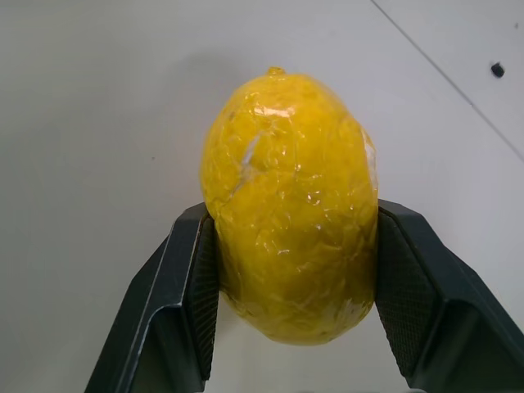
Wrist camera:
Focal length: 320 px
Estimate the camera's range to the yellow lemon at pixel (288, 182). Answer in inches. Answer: About 2.7 inches.
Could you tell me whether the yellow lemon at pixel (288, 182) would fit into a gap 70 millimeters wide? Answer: Yes.
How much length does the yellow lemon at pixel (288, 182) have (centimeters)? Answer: About 6.7 centimeters.
